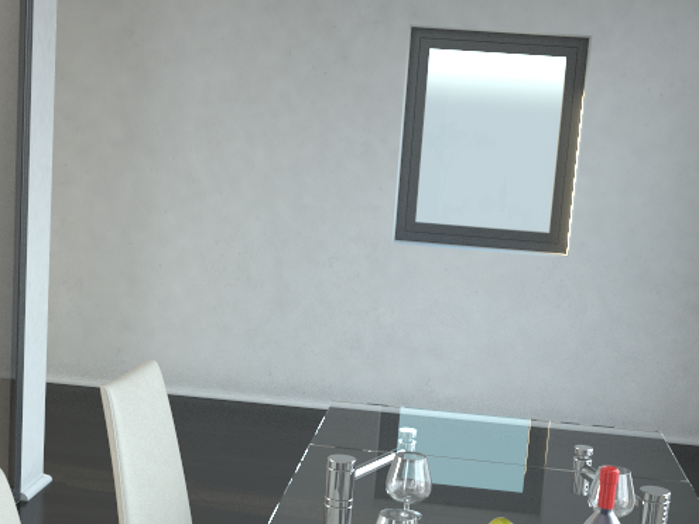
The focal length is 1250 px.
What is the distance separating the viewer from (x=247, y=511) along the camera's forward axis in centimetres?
483

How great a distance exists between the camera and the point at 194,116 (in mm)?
6498

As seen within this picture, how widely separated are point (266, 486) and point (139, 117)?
7.50 ft

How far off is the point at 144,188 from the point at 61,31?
2.98 feet

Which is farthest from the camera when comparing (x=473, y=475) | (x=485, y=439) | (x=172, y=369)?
(x=172, y=369)

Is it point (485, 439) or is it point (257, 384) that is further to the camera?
point (257, 384)

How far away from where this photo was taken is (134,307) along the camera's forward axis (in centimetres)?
665

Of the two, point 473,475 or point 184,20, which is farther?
point 184,20

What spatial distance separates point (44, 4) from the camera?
4648 millimetres

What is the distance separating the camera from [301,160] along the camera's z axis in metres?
6.47

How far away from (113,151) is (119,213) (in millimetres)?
325

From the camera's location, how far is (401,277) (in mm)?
6478

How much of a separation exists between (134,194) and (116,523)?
2.40 meters

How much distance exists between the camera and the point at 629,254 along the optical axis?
6346mm

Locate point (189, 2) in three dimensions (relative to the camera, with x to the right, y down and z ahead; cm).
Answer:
(-81, -132, 643)

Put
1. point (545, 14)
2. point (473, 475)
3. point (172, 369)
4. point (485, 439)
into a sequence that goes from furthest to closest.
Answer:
point (172, 369) → point (545, 14) → point (485, 439) → point (473, 475)

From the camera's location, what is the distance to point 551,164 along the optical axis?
258 inches

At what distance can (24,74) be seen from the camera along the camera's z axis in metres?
4.51

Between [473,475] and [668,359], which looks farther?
[668,359]

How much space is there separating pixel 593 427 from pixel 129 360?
367 cm

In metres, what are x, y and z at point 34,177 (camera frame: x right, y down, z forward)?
(-1.18, -0.32, 4.67)

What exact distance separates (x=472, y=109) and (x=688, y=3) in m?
1.17

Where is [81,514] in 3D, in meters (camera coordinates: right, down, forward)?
(-1.01, 0.95, 4.65)
